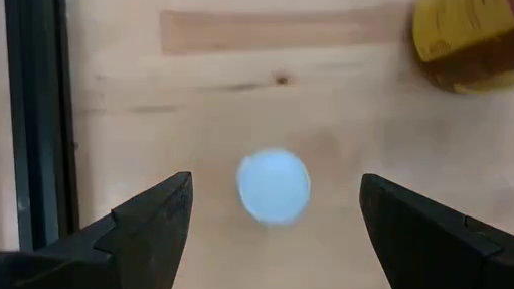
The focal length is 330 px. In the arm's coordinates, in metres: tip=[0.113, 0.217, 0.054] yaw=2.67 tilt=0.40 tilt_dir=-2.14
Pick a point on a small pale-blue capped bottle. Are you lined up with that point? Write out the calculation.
Small pale-blue capped bottle: at (273, 185)
Going straight down, the gripper lands at: (280, 186)
Error right in the picture ≈ -0.004 m
Error up in the picture ≈ 0.000 m
Picture right, in the arm's axes = (cos(yaw), sin(yaw)) = (cos(2.67), sin(2.67)) = (-0.891, 0.454)
Picture up, in the arm's axes = (-sin(yaw), cos(yaw)) = (-0.454, -0.891)
Move = error right × picture right + error up × picture up = -0.004 × (-0.891, 0.454) + 0.000 × (-0.454, -0.891) = (0.004, -0.002) m
Target = tip + move = (0.113, 0.217) + (0.004, -0.002) = (0.117, 0.215) m
Length of the move = √(0.004² + (-0.002)²) = 0.004 m
Lined up (within 0.02 m)? 0.004 < 0.02, so yes
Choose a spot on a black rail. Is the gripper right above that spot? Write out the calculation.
Black rail: at (35, 100)
Going straight down, the gripper lands at: (280, 186)
Error right in the picture ≈ -0.112 m
Error up in the picture ≈ 0.037 m
Picture right, in the arm's axes = (cos(yaw), sin(yaw)) = (cos(2.67), sin(2.67)) = (-0.891, 0.454)
Picture up, in the arm's axes = (-sin(yaw), cos(yaw)) = (-0.454, -0.891)
Move = error right × picture right + error up × picture up = -0.112 × (-0.891, 0.454) + 0.037 × (-0.454, -0.891) = (0.083, -0.084) m
Target = tip + move = (0.113, 0.217) + (0.083, -0.084) = (0.196, 0.133) m
Length of the move = √(0.083² + (-0.084)²) = 0.118 m
Lined up (within 0.02 m)? 0.118 ≥ 0.02, so no
